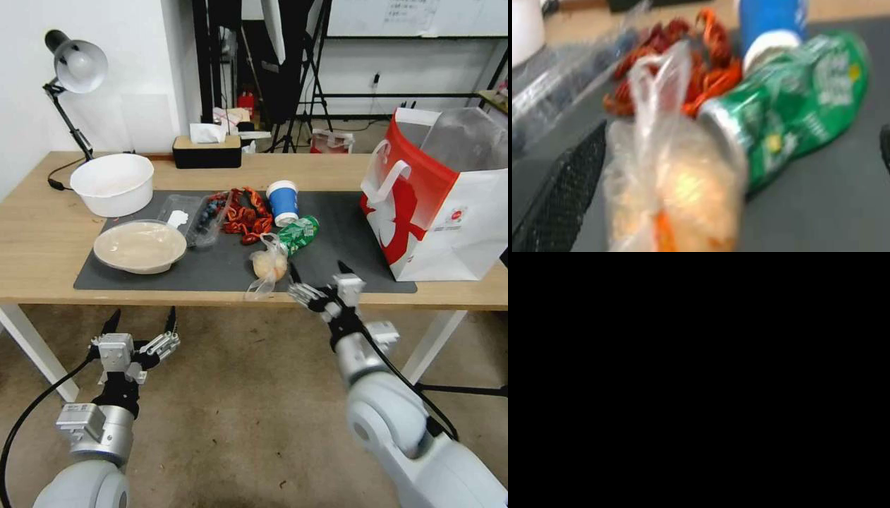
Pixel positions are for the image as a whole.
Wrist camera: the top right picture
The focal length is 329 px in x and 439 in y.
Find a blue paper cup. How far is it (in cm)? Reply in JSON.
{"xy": [770, 3], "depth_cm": 34.9}
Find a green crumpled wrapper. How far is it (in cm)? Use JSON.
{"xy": [794, 102], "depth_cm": 24.6}
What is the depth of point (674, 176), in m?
0.170
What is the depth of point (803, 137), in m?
0.253
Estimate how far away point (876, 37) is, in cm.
40.4
